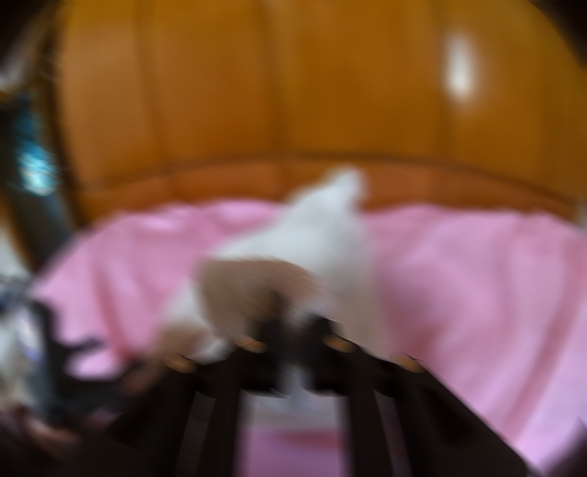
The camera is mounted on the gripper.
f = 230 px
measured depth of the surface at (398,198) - 509 millimeters
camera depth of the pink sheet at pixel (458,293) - 294 millimeters
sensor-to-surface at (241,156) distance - 544 millimeters
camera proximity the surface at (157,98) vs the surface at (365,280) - the surface at (365,280)
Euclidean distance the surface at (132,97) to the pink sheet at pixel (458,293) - 957 millimeters
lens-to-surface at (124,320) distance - 312 millimeters
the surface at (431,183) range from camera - 461 millimeters
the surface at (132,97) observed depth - 452 millimeters
